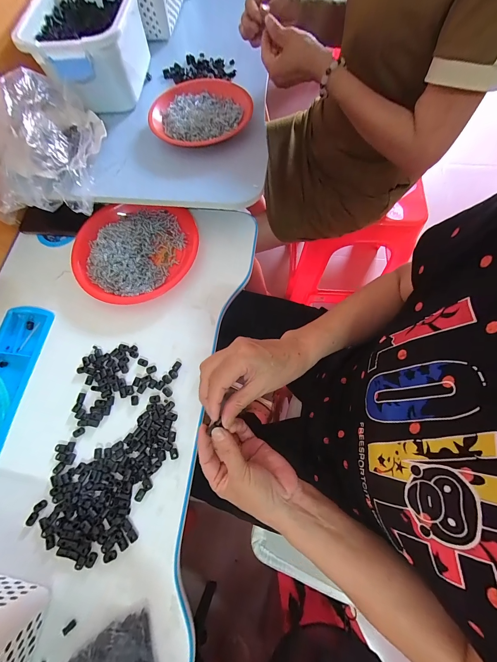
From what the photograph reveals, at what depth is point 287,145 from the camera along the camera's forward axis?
0.70m

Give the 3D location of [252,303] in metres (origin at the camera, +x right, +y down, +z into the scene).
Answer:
(0.009, -0.061, 0.596)

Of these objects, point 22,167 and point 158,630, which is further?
point 22,167

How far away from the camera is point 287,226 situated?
684 millimetres

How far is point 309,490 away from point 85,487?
31.5 centimetres

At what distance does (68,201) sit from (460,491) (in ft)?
2.10

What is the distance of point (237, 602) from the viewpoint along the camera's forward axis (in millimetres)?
868

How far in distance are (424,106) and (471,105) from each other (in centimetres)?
6.5

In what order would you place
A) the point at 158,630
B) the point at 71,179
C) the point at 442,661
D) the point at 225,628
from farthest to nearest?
1. the point at 225,628
2. the point at 71,179
3. the point at 158,630
4. the point at 442,661

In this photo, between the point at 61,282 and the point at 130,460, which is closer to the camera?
the point at 130,460

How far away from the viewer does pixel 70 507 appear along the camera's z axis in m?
0.38

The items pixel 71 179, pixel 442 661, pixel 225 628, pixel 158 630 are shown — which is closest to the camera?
pixel 442 661

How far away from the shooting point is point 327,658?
21.68 inches

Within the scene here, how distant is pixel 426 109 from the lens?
16.20 inches

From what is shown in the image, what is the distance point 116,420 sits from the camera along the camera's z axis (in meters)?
0.42

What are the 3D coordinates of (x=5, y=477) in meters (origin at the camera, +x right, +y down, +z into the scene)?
(-0.366, 0.220, 0.408)

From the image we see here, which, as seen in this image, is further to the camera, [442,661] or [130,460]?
[130,460]

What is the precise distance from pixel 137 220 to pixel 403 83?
55.4 centimetres

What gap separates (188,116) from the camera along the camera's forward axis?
52.7cm

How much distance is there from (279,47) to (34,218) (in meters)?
0.59

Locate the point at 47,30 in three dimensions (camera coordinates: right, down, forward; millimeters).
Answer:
(-414, -620, 560)

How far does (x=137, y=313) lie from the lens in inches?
18.22

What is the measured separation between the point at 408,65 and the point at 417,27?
5.9 cm
